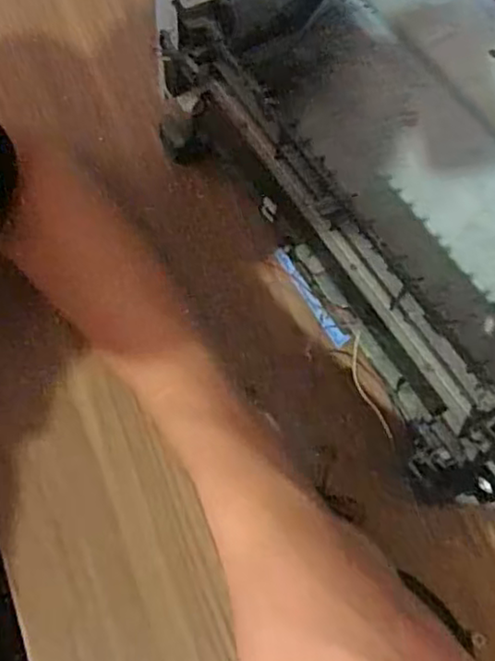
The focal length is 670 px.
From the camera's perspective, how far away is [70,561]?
1.284 feet

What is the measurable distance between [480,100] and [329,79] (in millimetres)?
94

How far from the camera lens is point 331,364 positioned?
0.42 metres

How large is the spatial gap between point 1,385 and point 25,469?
5.0 cm

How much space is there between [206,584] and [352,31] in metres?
0.33

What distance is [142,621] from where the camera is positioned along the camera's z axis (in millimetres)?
383

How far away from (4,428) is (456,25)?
370mm

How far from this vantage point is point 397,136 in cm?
39.6

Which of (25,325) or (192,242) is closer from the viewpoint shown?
(25,325)

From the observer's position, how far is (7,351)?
0.41 meters

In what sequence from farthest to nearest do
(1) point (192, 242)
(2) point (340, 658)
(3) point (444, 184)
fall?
1. (1) point (192, 242)
2. (3) point (444, 184)
3. (2) point (340, 658)

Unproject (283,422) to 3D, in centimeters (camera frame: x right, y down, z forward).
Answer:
(2.2, 5.2, 43.2)

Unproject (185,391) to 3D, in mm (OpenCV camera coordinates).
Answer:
(-28, 24, 313)

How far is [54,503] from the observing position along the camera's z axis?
0.40 metres

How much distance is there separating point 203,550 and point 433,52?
12.55 inches

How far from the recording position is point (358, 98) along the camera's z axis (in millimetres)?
402

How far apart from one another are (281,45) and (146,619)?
331mm

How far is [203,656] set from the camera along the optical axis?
0.38 m

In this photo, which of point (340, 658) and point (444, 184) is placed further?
point (444, 184)

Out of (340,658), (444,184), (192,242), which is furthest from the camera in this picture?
(192,242)

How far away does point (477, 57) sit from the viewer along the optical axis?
39.3 centimetres

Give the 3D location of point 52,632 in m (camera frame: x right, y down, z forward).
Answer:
(-0.101, 0.149, 0.380)
